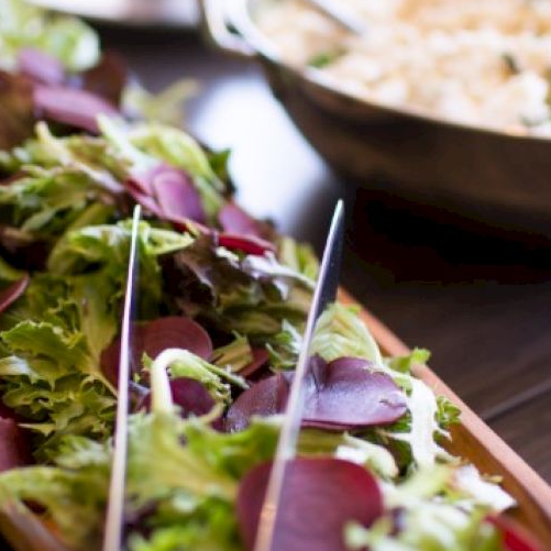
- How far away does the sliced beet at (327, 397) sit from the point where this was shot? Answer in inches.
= 22.0
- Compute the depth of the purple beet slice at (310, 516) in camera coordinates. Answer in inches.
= 19.5
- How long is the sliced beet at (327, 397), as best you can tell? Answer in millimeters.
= 54
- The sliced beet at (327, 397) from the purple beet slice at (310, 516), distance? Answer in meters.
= 0.070
